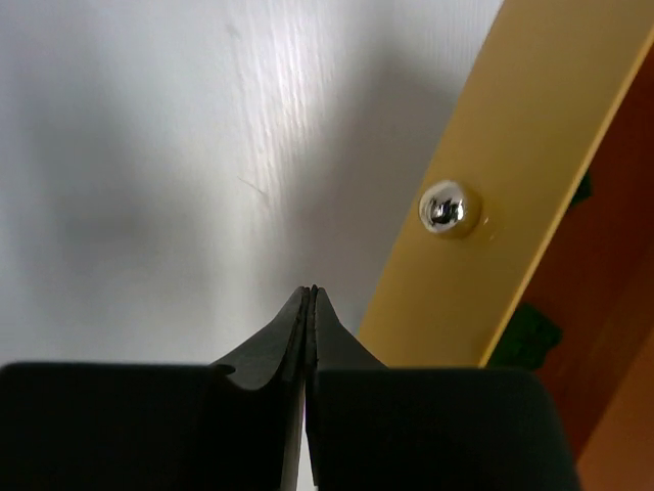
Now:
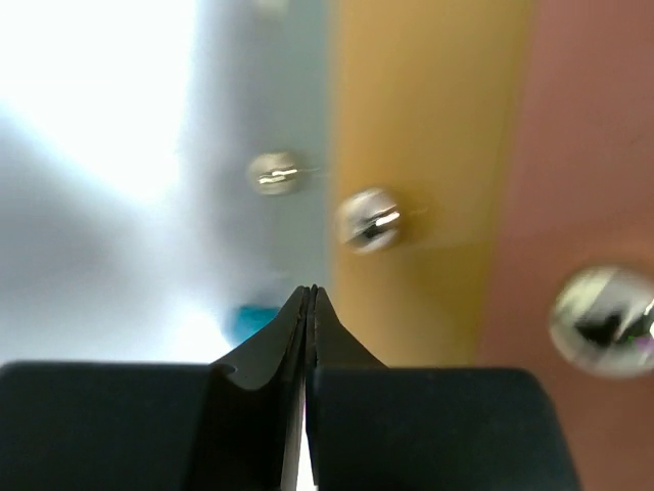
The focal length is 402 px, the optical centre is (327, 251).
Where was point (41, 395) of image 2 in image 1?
on the gripper
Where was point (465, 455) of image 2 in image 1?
on the gripper
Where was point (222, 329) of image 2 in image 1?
hidden
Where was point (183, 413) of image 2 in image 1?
on the gripper
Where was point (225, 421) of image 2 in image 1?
on the gripper
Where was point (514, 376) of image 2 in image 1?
on the gripper
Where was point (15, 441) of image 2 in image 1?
on the gripper
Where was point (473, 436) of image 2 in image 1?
on the gripper
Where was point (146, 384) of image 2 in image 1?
on the gripper
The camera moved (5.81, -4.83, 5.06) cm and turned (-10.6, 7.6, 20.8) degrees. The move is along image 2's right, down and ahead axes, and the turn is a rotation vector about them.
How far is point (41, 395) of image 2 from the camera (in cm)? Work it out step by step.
In image 1: it moves with the camera, so can't triangulate
Estimated depth ~ 3.2 cm
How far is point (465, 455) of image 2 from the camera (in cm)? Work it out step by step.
In image 1: it moves with the camera, so can't triangulate
Estimated depth ~ 3.0 cm
